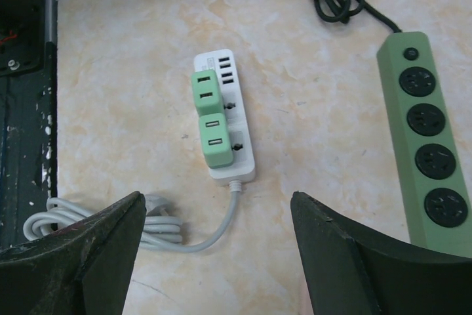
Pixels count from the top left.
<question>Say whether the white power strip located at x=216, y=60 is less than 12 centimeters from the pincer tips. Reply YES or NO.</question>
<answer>NO.</answer>
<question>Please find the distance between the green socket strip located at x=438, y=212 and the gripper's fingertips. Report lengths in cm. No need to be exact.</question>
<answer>Around 23 centimeters.</answer>
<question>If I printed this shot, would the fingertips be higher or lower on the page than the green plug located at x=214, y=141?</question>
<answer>Lower.</answer>
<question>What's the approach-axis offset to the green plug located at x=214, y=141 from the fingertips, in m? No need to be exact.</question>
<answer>Around 0.10 meters.</answer>
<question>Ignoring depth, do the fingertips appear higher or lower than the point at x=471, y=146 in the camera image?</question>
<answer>Lower.</answer>
